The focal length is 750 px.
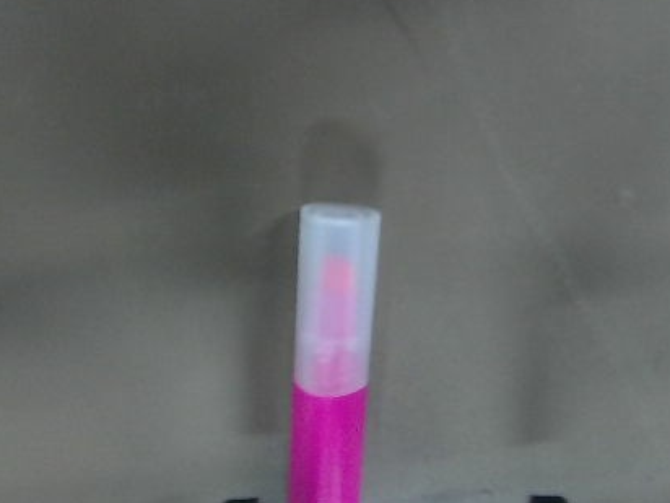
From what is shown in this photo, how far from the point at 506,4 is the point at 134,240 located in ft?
0.31

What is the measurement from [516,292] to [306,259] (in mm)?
49

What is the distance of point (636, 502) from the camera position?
182 mm

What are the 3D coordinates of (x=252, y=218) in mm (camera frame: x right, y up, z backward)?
(-18, 7, -165)

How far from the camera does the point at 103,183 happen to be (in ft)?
0.54

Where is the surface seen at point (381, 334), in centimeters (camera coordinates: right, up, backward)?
(1.1, -1.9, -17.1)

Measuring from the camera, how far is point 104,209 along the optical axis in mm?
164

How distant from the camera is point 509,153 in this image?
0.16 m

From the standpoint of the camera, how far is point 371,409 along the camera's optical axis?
176mm

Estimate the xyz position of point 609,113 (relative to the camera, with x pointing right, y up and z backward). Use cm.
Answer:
(5.7, 2.9, -15.8)

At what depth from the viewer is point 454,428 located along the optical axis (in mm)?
177

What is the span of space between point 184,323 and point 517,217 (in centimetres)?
7.8

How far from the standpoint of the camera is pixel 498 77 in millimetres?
156

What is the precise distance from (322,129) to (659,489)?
11.8 centimetres

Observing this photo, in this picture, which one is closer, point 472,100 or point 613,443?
point 472,100

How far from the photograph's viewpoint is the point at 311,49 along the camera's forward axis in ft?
0.51

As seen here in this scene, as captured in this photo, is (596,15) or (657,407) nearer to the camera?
(596,15)

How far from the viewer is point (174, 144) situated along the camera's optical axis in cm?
16.1

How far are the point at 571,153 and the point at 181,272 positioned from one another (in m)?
0.09

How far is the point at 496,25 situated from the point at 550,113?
0.02m
